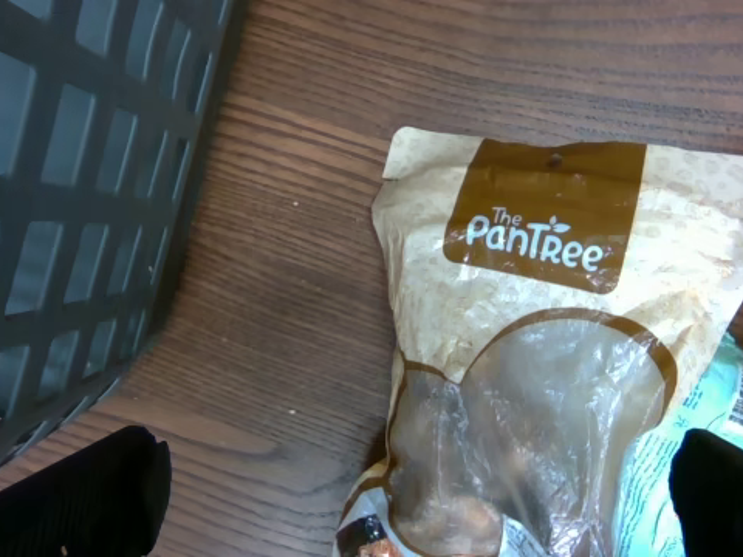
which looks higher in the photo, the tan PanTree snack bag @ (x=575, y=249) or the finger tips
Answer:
the tan PanTree snack bag @ (x=575, y=249)
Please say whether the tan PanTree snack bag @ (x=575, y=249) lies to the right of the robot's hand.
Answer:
yes
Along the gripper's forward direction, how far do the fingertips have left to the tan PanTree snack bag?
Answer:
10.9 cm
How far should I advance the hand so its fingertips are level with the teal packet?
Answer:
9.9 cm
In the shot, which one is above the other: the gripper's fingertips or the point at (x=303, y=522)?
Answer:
the gripper's fingertips
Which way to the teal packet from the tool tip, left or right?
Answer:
right
